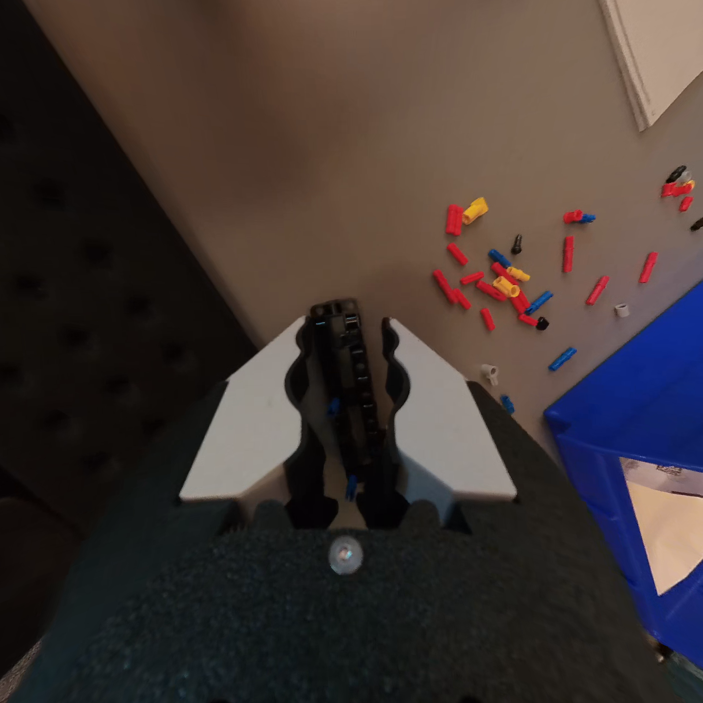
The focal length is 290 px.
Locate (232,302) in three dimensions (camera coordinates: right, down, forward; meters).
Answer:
(-0.057, -0.023, 0.142)

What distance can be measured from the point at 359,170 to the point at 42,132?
4.76 inches

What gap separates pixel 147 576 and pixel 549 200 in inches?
10.11

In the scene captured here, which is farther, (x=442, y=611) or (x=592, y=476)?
(x=592, y=476)

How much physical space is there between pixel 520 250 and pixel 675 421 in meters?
0.126

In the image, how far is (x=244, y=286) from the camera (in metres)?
0.142

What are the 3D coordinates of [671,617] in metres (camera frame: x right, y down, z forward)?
(0.254, 0.211, 0.234)

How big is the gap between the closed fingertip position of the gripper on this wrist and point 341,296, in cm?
1.6

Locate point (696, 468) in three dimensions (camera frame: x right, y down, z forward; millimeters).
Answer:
(159, 54, 136)

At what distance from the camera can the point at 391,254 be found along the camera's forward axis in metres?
0.164

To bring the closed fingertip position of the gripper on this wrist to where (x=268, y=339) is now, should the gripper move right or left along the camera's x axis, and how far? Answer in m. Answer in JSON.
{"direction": "left", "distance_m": 0.041}

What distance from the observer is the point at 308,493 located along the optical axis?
0.164 m

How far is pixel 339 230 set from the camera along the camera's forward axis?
0.501 feet

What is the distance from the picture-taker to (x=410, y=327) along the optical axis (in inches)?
6.91

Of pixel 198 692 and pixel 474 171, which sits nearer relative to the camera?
pixel 198 692

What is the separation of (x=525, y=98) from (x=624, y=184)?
0.341 ft

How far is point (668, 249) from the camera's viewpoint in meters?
0.239

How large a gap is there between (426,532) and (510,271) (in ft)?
0.595

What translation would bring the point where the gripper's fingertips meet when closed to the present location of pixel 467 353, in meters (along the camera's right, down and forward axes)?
(0.076, 0.016, 0.039)

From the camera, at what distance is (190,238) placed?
132 millimetres

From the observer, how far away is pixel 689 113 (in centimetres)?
22.1

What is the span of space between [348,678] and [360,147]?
183 mm

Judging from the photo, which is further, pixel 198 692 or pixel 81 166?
pixel 81 166

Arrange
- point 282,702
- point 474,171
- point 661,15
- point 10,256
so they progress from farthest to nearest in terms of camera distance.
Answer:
point 661,15
point 474,171
point 10,256
point 282,702

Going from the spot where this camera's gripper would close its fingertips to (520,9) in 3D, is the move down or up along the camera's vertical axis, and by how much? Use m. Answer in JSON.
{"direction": "up", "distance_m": 0.175}

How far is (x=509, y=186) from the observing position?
181 millimetres

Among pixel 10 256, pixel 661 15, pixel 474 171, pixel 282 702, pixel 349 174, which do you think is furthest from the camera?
pixel 661 15
